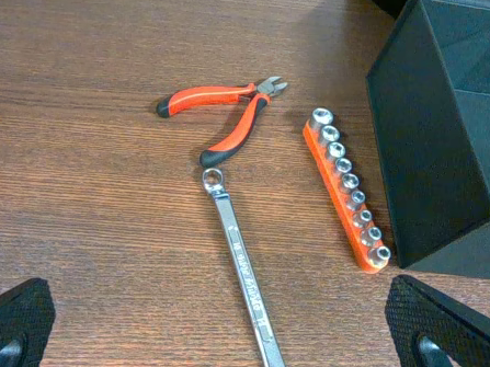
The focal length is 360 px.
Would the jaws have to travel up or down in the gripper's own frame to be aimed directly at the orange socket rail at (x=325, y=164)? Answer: down
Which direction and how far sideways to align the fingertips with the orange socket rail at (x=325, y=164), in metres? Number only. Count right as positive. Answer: 0.074
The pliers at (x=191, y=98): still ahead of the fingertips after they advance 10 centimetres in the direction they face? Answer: yes
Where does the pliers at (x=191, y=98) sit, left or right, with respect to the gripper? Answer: left
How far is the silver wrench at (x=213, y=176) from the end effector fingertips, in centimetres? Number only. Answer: 16.0
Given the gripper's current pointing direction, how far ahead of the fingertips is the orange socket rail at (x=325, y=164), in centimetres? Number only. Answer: 16.2
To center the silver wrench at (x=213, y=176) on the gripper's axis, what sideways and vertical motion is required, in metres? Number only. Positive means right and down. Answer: -0.006, 0.043
